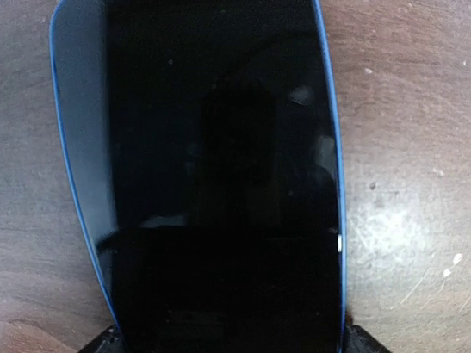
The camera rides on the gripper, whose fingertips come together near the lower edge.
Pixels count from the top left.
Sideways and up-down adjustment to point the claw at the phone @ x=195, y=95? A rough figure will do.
10 millimeters to the left; 81 millimeters up
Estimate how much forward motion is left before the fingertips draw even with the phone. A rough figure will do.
approximately 9 millimeters
